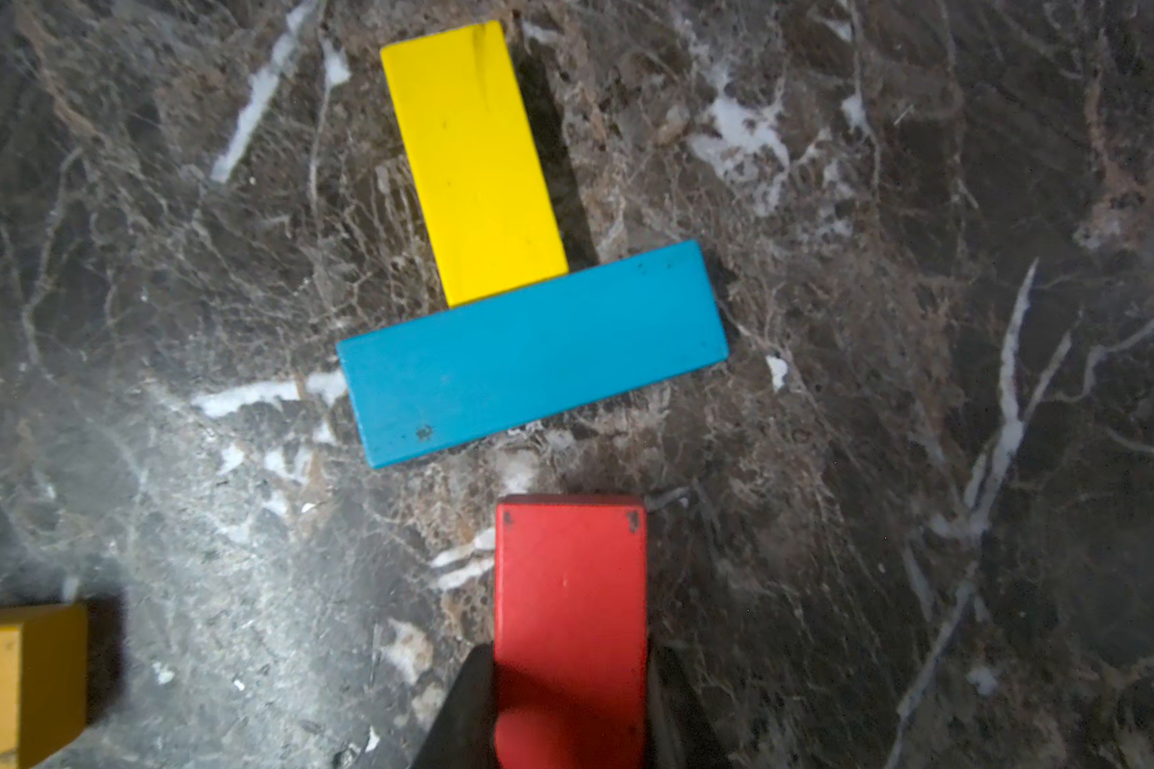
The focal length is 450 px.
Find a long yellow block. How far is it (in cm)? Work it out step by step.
Pixel: (450, 73)
Endpoints: (438, 34), (509, 289)
Size in pixels = √((509 - 438)² + (289 - 34)²) = 265 px
Real size ≈ 6.0 cm
Depth = focal length × real size / size in pixels = 450 × 6.0 / 265 = 10.2 cm
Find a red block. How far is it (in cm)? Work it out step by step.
Pixel: (570, 643)
Endpoints: (494, 647), (646, 647)
Size in pixels = 646 - 494 = 152 px
Real size ≈ 2.9 cm
Depth = focal length × real size / size in pixels = 450 × 2.9 / 152 = 8.6 cm
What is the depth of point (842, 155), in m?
0.130
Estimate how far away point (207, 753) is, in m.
0.112
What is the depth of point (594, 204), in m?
0.124
